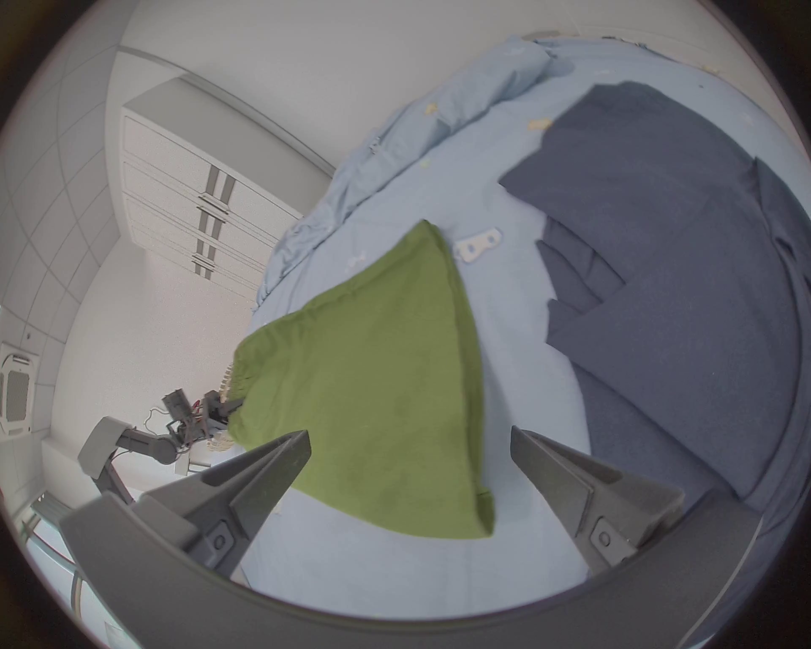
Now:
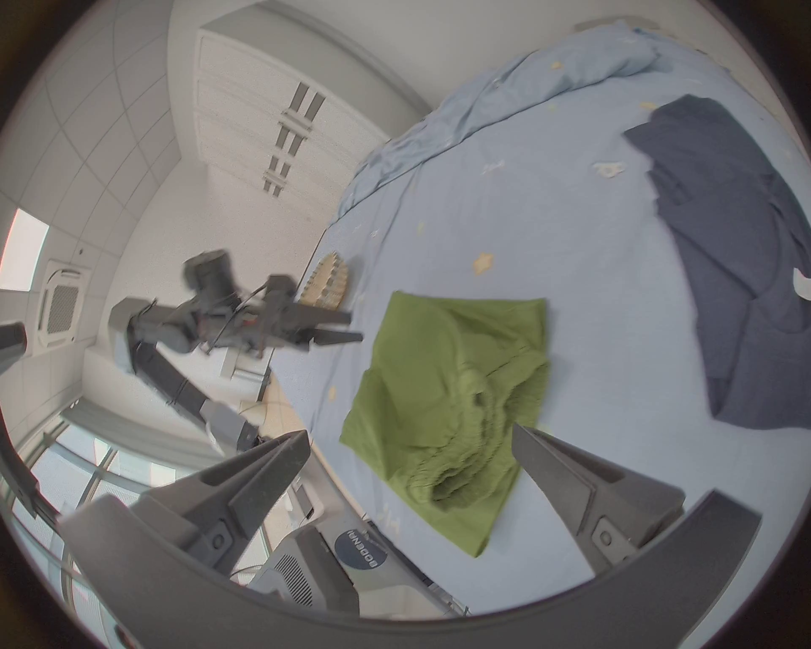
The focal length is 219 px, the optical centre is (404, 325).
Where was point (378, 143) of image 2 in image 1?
[292, 221]
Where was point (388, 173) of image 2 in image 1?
[289, 261]
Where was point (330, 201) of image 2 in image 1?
[259, 280]
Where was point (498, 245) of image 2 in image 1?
hidden
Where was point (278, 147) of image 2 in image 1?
[201, 230]
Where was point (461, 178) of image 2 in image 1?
[331, 276]
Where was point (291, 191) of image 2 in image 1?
[221, 272]
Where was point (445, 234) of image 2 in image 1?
hidden
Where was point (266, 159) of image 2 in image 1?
[193, 242]
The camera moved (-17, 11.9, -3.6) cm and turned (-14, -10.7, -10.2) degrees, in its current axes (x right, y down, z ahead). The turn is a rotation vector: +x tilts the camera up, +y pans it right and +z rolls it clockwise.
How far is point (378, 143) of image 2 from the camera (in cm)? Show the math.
In image 1: (292, 221)
Lens distortion: too large to triangulate
Depth by eye ≈ 113.7 cm
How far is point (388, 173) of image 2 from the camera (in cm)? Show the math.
In image 1: (289, 261)
Lens distortion: too large to triangulate
Depth by eye ≈ 77.6 cm
